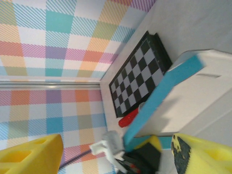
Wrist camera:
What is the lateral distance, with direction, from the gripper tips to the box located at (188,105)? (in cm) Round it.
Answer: Close to 13 centimeters right.
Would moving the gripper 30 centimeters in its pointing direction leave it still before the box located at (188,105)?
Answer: no
